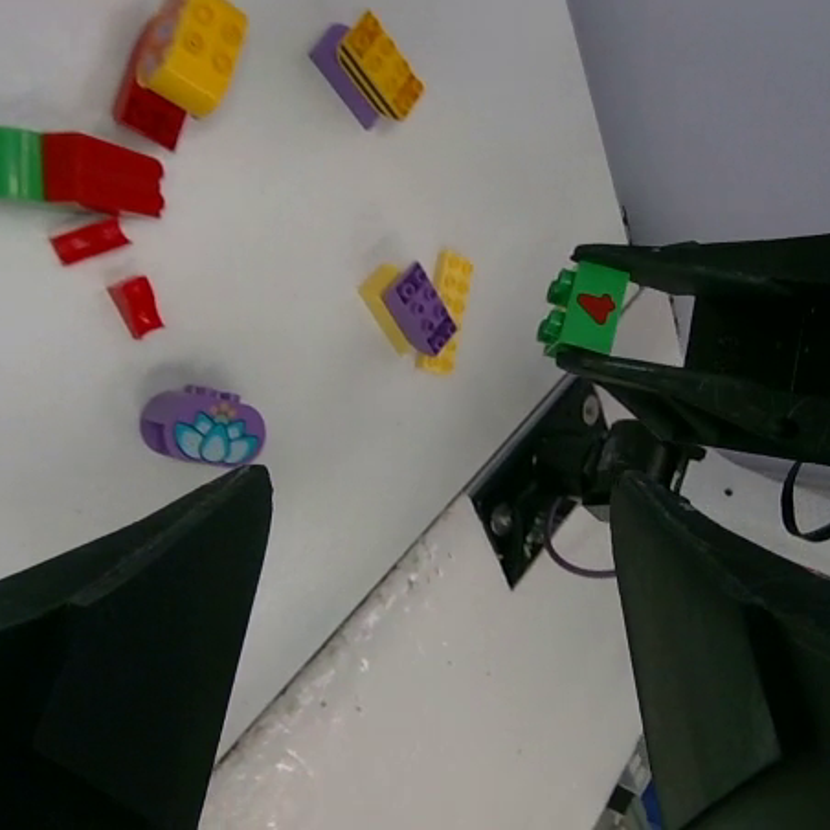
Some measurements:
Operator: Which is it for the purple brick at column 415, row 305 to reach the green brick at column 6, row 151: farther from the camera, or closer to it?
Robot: closer
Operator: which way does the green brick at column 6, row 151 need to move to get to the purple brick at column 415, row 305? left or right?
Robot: right
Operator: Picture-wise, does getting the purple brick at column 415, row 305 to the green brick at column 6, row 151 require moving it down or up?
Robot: up
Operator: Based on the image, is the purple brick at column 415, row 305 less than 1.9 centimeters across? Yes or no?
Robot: no
